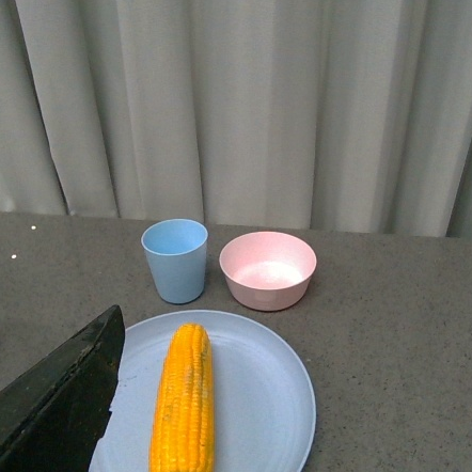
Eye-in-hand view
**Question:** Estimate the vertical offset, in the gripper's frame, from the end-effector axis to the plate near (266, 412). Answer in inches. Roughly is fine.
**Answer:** The up/down offset of the plate near (266, 412) from the tool axis, in the gripper's frame, is 11 in down.

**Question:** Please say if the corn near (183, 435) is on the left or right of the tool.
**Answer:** In this image, the corn near (183, 435) sits on the gripper's left.

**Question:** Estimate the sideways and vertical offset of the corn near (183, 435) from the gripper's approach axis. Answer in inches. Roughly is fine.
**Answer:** Aligning the claw with the corn near (183, 435) in the gripper's own frame takes 2 in left and 9 in down.

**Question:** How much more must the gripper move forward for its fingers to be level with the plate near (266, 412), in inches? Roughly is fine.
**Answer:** For the fingertips to be even with the plate near (266, 412), the arm must advance 7 in.

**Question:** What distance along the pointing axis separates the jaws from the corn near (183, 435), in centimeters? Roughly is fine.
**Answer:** Only counting the approach direction, the corn near (183, 435) is forward of the fingertip plane by 11 cm.

